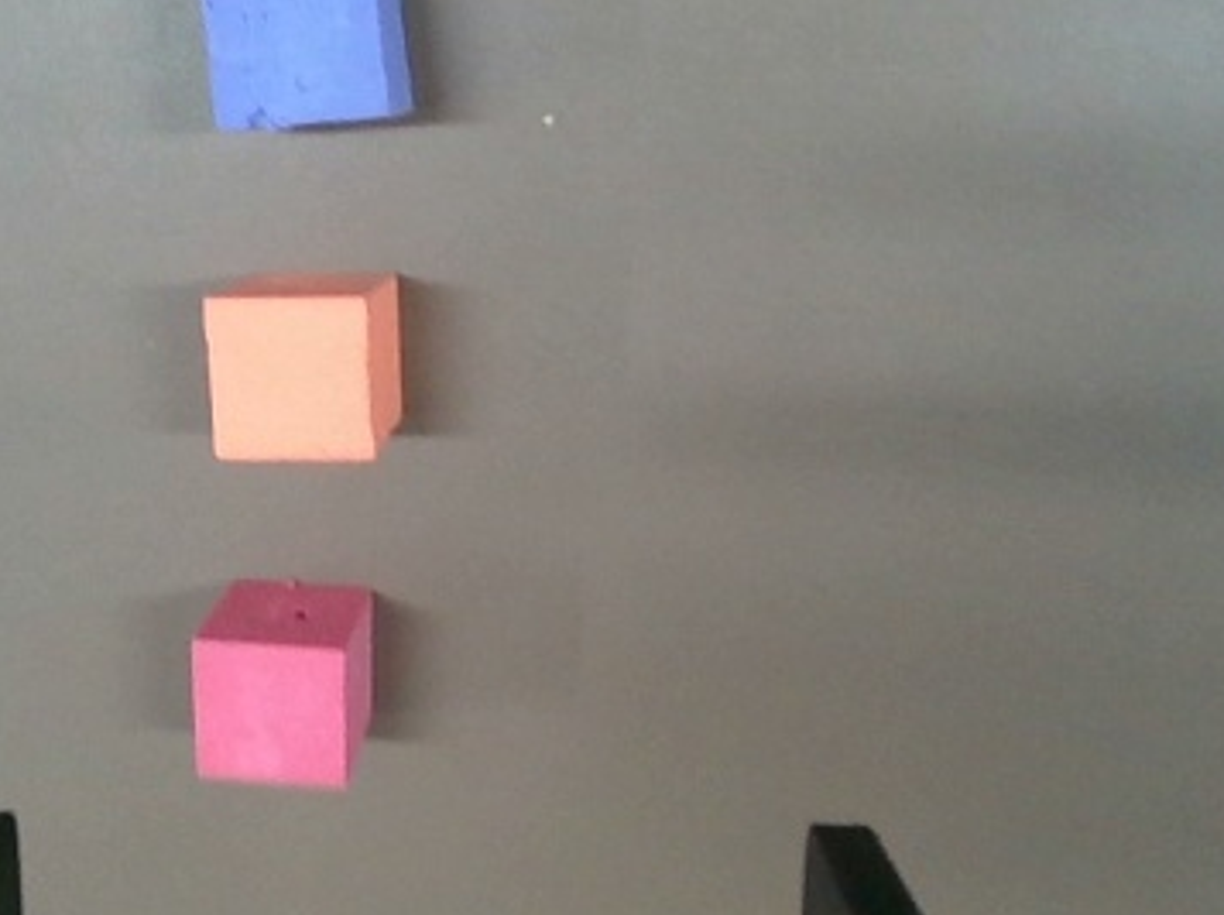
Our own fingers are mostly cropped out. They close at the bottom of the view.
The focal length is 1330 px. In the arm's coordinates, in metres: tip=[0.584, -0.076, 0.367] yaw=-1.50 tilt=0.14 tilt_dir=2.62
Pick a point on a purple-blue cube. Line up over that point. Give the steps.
Purple-blue cube: pixel (300, 18)
Spot straight below the gripper: (543, 363)
Error right in the image ≈ -0.078 m
Error up in the image ≈ 0.130 m
Image right, in the arm's axes = (cos(yaw), sin(yaw)) = (cos(-1.50), sin(-1.50)) = (0.071, -0.997)
Image up, in the arm's axes = (-sin(yaw), cos(yaw)) = (0.997, 0.071)
Move = error right × image right + error up × image up = -0.078 × (0.071, -0.997) + 0.130 × (0.997, 0.071) = (0.124, 0.087) m
Target = tip + move = (0.584, -0.076) + (0.124, 0.087) = (0.708, 0.011) m
Distance to move = √(0.124² + 0.087²) = 0.151 m
Lined up before the move (within 0.02 m)? 0.151 ≥ 0.02, so no
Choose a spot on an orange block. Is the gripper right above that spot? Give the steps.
Orange block: pixel (300, 344)
Spot straight below the gripper: (543, 363)
Error right in the image ≈ -0.083 m
Error up in the image ≈ 0.019 m
Image right, in the arm's axes = (cos(yaw), sin(yaw)) = (cos(-1.50), sin(-1.50)) = (0.071, -0.997)
Image up, in the arm's axes = (-sin(yaw), cos(yaw)) = (0.997, 0.071)
Move = error right × image right + error up × image up = -0.083 × (0.071, -0.997) + 0.019 × (0.997, 0.071) = (0.013, 0.084) m
Target = tip + move = (0.584, -0.076) + (0.013, 0.084) = (0.597, 0.008) m
Distance to move = √(0.013² + 0.084²) = 0.085 m
Lined up (within 0.02 m)? 0.085 ≥ 0.02, so no
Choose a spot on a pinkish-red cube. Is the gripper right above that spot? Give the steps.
Pinkish-red cube: pixel (286, 645)
Spot straight below the gripper: (543, 363)
Error right in the image ≈ -0.096 m
Error up in the image ≈ -0.100 m
Image right, in the arm's axes = (cos(yaw), sin(yaw)) = (cos(-1.50), sin(-1.50)) = (0.071, -0.997)
Image up, in the arm's axes = (-sin(yaw), cos(yaw)) = (0.997, 0.071)
Move = error right × image right + error up × image up = -0.096 × (0.071, -0.997) + (-0.100) × (0.997, 0.071) = (-0.107, 0.089) m
Target = tip + move = (0.584, -0.076) + (-0.107, 0.089) = (0.477, 0.013) m
Distance to move = √((-0.107)² + 0.089²) = 0.139 m
Lined up (within 0.02 m)? 0.139 ≥ 0.02, so no
